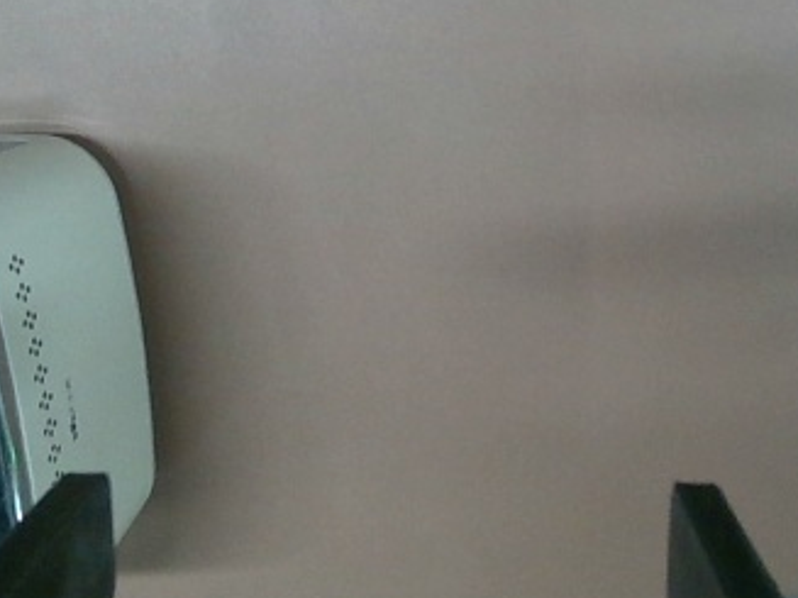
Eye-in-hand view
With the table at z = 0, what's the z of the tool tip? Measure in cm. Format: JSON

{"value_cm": 39.9}

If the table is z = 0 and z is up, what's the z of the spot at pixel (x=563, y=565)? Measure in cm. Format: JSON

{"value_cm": 0.0}

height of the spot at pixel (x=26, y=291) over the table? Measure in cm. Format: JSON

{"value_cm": 14.1}

